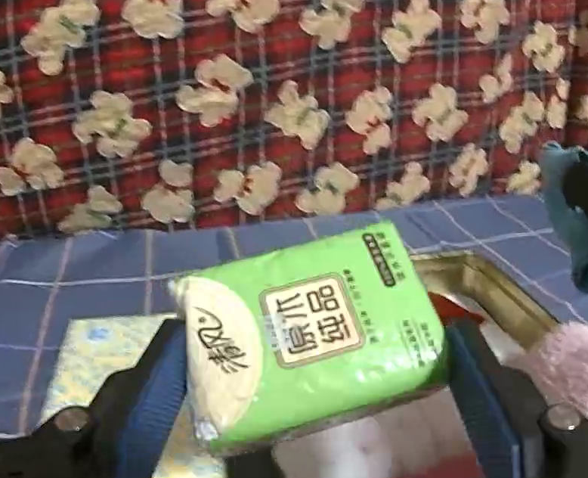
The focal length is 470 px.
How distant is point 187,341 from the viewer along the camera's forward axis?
0.114 metres

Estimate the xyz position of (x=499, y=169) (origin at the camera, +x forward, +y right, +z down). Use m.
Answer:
(0.612, 0.294, -0.098)

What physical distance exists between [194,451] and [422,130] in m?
0.477

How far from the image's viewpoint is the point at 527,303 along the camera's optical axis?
30.0 centimetres

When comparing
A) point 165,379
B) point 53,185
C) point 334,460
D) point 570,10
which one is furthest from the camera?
point 570,10

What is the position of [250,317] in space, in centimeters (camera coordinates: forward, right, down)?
(11.6, -1.1, 2.0)

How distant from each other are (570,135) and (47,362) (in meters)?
0.737

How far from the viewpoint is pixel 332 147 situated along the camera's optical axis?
20.93 inches

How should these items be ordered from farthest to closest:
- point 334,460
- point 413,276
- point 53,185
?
point 53,185 > point 334,460 > point 413,276

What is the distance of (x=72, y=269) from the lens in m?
0.418

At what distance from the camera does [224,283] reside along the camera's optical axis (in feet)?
0.397

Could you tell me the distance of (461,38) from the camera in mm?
506

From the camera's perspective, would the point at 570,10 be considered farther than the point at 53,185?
Yes

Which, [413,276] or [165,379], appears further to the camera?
[413,276]

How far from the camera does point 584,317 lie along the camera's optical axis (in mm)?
359

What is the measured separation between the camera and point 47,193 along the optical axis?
439mm

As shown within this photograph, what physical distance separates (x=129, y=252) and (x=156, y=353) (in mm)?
374

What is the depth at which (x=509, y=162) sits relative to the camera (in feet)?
2.007

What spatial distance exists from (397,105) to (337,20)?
0.429 ft

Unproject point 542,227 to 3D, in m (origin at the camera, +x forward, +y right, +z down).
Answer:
(0.538, 0.321, -0.011)

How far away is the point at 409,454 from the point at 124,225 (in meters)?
0.414

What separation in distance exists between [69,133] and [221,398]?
400 mm

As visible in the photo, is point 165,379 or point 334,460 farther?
point 334,460
